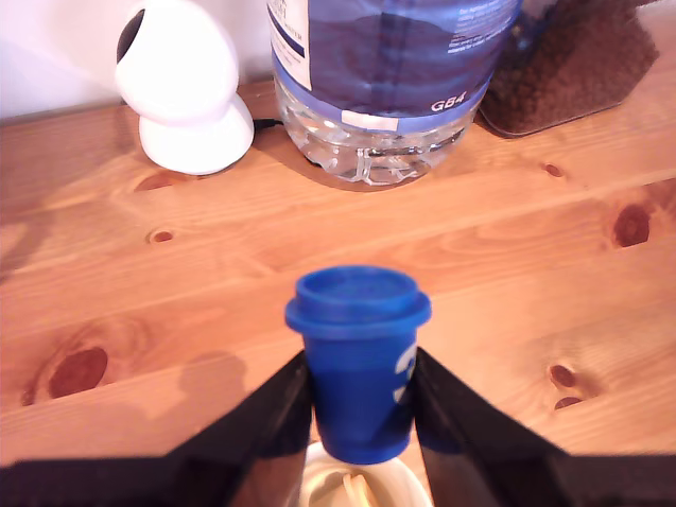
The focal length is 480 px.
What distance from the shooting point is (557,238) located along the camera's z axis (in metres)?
0.367

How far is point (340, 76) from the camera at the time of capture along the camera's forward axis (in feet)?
0.907

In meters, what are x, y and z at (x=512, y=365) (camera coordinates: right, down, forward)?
(0.115, 0.075, 0.322)

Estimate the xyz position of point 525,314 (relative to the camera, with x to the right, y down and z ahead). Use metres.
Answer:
(0.131, 0.043, 0.338)

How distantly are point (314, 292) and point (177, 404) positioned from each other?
23.0 centimetres

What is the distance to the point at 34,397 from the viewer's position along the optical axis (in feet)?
0.988

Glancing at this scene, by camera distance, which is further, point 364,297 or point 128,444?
point 128,444

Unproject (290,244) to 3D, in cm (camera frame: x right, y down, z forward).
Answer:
(-3.5, -0.7, 35.6)

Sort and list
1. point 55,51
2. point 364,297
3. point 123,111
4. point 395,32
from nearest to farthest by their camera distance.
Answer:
point 364,297, point 395,32, point 55,51, point 123,111

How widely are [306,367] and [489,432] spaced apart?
0.048 metres

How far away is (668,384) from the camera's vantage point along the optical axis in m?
0.320

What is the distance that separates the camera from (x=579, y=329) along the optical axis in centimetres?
33.5

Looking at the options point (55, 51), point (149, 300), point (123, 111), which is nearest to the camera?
point (149, 300)

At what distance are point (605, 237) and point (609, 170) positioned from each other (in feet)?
0.214

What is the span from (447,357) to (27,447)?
26.5 centimetres

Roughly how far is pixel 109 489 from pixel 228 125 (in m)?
0.326

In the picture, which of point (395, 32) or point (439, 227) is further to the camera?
point (439, 227)

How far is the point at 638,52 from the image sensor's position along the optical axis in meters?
0.378

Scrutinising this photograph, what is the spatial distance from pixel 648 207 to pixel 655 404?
156 millimetres

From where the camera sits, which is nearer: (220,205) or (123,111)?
(220,205)

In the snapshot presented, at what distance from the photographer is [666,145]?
0.411 metres

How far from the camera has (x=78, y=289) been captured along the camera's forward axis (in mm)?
334

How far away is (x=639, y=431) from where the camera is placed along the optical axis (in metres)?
0.306
